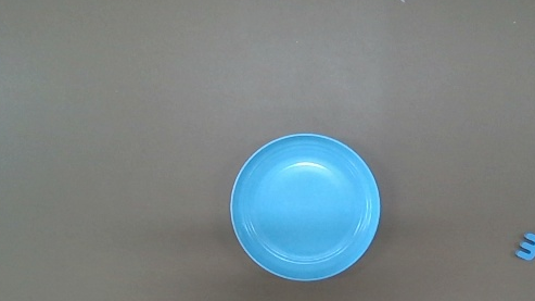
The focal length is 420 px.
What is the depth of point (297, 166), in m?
0.568
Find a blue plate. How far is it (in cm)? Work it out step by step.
Position in the image: (304, 196)
Opposite edges: (231, 207), (379, 207)
Apparent size = 379 - 231 = 148 px
Physical size: about 19.6 cm
Depth = focal length * physical size / apparent size = 420 * 19.6 / 148 = 55.6 cm
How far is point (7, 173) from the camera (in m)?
0.578
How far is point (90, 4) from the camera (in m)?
0.544
